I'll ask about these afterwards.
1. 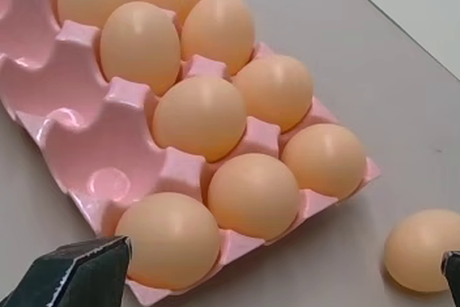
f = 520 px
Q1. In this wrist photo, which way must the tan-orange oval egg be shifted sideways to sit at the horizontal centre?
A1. Right.

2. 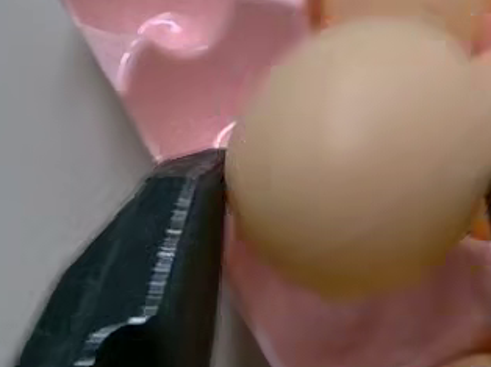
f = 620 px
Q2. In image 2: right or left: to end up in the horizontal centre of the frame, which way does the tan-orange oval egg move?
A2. Left.

